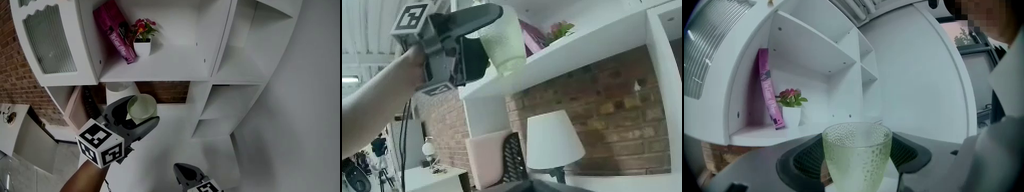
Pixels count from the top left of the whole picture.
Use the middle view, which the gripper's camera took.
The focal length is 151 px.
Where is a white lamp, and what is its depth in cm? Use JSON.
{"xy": [554, 139], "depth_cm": 45.8}
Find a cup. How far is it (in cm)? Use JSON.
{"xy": [504, 42], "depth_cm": 23.2}
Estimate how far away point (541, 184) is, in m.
0.098
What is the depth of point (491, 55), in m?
0.236
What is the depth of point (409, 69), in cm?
20.1
